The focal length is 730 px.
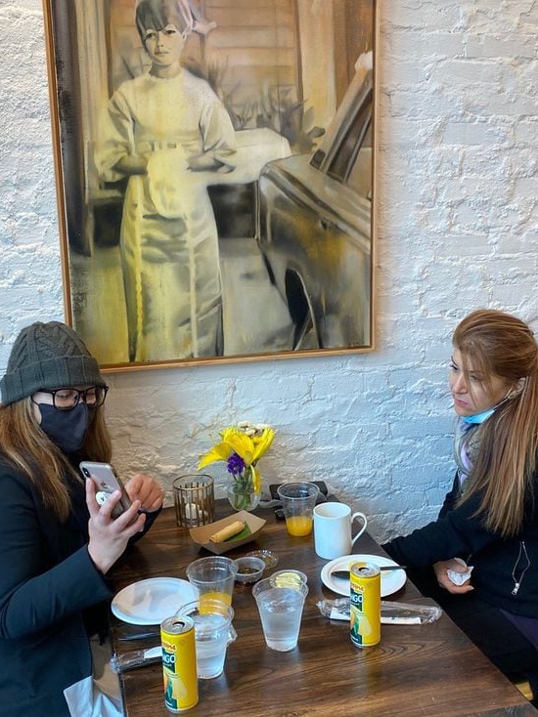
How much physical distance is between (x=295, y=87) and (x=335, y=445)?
992 mm

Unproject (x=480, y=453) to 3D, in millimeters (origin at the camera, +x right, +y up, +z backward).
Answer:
(501, -225, -1730)

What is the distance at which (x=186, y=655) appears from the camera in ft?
3.69

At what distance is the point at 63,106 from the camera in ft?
5.66

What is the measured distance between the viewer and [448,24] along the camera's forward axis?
197 centimetres

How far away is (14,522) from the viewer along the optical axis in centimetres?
140

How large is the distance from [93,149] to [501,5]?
119 centimetres

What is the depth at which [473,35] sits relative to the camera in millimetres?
2000

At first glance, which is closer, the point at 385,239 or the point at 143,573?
the point at 143,573

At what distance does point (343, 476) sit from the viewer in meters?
2.15

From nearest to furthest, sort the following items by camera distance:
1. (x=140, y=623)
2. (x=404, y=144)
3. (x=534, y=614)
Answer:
(x=140, y=623), (x=534, y=614), (x=404, y=144)

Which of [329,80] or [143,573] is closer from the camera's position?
[143,573]

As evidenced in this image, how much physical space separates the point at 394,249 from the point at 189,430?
76 centimetres

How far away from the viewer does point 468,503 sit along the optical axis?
172 centimetres

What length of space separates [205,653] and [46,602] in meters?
0.32

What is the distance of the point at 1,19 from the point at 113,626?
136 cm

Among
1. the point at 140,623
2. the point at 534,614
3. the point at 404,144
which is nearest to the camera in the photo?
the point at 140,623

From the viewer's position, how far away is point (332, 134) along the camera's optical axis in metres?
1.90

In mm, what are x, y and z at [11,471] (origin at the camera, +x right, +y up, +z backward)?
(-515, -225, -1459)

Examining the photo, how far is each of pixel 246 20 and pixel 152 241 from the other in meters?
0.60

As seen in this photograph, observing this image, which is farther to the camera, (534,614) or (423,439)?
(423,439)

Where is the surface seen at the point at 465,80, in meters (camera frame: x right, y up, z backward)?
(0.54, 0.77, -2.02)

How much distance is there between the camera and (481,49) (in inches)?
79.4
